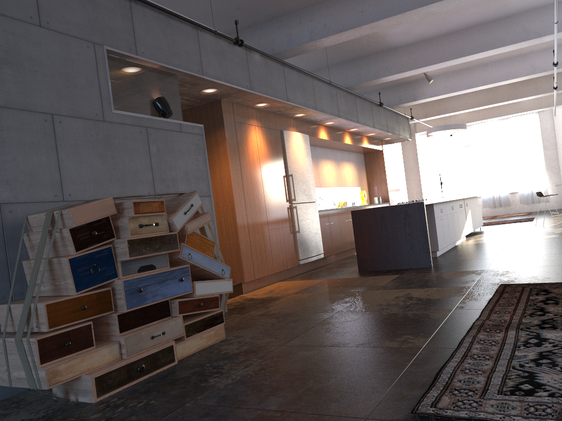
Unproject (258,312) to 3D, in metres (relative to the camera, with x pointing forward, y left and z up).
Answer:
(5.27, 0.47, -0.99)

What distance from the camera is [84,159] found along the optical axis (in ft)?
13.3

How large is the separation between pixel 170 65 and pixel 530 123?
17.0 metres

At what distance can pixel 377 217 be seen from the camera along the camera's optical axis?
7359 millimetres

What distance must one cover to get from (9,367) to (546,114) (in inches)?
770

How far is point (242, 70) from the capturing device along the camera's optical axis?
251 inches

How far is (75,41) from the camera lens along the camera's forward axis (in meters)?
4.11

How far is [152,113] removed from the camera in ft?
16.3

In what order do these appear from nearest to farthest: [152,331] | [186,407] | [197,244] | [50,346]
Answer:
[186,407]
[50,346]
[152,331]
[197,244]

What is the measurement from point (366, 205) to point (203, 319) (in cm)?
774

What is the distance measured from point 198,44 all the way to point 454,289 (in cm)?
396

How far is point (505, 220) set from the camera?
15.8 m

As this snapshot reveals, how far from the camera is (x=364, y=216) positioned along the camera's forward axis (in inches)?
294

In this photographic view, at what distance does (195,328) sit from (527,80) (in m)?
12.9

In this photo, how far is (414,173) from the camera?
1795cm

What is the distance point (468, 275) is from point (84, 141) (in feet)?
14.7

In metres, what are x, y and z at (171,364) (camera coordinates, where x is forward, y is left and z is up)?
(3.58, 0.96, -1.06)

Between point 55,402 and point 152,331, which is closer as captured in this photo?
point 55,402

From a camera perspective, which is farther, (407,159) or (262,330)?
(407,159)

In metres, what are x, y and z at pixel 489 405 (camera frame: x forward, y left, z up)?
(2.17, -0.84, -0.82)

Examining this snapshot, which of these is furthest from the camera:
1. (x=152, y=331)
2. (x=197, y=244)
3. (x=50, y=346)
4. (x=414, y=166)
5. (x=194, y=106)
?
(x=414, y=166)

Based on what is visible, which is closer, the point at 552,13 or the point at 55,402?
the point at 55,402

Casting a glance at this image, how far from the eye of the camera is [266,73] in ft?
22.6
